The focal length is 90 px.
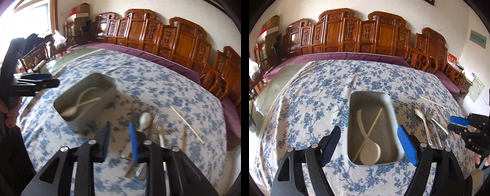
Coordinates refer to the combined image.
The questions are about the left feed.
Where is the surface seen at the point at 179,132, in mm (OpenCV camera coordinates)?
(186, 95, 234)

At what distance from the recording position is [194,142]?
204 mm

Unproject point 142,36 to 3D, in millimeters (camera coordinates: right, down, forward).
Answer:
(313, -904, 1018)

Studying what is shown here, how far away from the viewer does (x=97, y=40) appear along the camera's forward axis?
4.826ft

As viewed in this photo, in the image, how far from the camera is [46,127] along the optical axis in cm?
22.6

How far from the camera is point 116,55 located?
62.3cm

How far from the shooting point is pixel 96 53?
64.3cm

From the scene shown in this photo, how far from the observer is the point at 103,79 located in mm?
345

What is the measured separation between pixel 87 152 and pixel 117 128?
18.7 centimetres

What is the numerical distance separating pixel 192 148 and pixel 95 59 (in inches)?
26.94

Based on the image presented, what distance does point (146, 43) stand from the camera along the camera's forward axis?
3.432ft

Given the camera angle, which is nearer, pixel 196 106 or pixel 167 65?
pixel 196 106

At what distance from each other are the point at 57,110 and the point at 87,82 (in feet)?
0.502

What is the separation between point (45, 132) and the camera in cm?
21.3

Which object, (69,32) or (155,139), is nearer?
(155,139)

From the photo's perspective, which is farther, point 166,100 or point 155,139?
point 166,100

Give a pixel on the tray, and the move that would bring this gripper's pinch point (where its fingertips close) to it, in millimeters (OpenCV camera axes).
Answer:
(105,78), offset (-54, -123, 204)

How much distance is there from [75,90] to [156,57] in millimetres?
986
